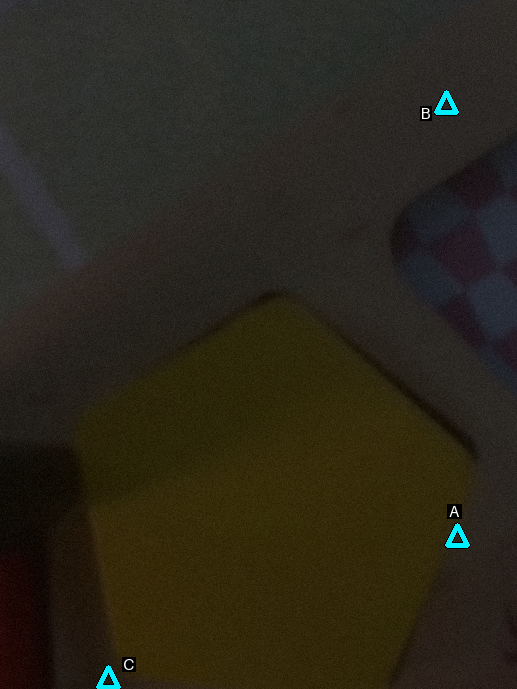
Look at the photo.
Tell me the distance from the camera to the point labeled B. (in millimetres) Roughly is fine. 126 mm
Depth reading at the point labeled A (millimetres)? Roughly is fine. 126 mm
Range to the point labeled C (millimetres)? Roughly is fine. 132 mm
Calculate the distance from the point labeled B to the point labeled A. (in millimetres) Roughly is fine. 42 mm
